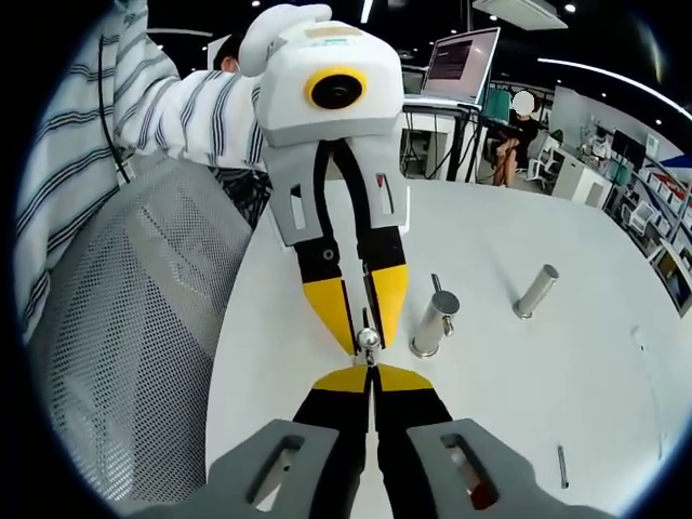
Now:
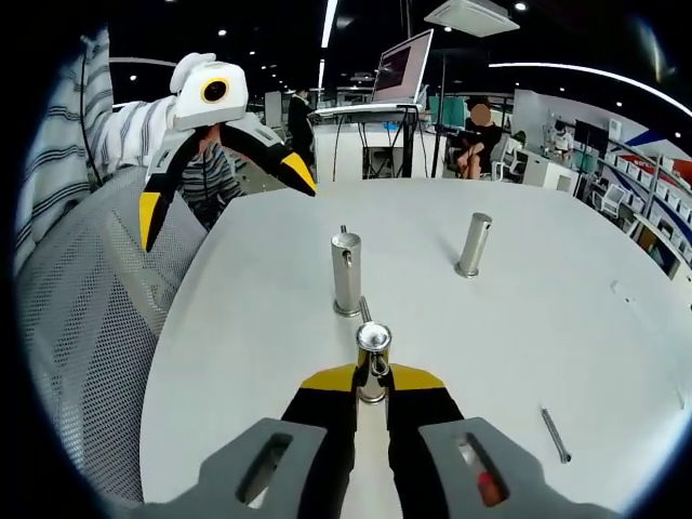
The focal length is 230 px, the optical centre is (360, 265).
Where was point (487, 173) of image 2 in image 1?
[523, 169]
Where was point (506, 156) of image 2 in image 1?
[543, 154]
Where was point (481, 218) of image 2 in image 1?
[549, 272]
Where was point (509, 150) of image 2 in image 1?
[547, 149]
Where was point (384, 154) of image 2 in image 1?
[421, 136]
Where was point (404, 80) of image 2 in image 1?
[464, 75]
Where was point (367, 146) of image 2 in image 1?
[408, 128]
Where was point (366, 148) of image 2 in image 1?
[405, 129]
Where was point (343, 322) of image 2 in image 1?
[418, 363]
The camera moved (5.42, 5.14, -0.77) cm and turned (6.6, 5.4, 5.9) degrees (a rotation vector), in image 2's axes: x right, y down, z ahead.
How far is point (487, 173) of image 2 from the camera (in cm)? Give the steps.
In image 1: (523, 169)
Lens distortion: too large to triangulate
Depth by eye ≈ 190.0 cm
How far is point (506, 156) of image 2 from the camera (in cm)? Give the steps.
In image 1: (543, 154)
Lens distortion: too large to triangulate
Depth by eye ≈ 255.3 cm
